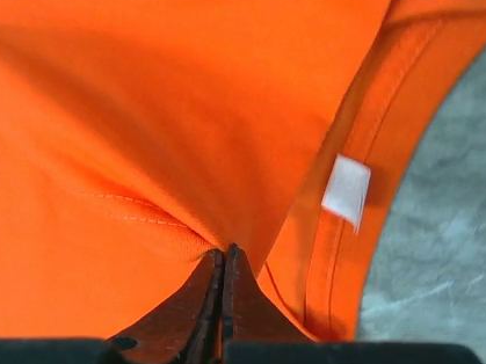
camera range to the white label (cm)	21.5
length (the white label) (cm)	2.7
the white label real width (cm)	1.8
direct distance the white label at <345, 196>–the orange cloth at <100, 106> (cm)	11.8
